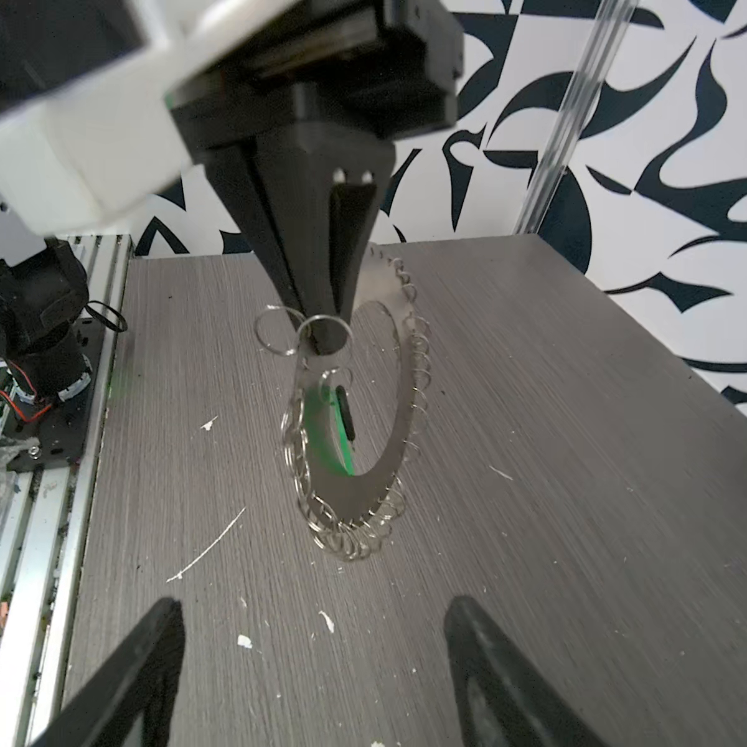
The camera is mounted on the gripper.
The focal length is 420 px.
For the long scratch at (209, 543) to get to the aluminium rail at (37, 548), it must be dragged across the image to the left.
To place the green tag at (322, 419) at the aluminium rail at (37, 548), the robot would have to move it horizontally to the left in the image.
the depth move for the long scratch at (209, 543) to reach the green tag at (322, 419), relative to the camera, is closer
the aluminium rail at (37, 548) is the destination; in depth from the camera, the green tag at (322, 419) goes farther
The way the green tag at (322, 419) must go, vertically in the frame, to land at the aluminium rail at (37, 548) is down.
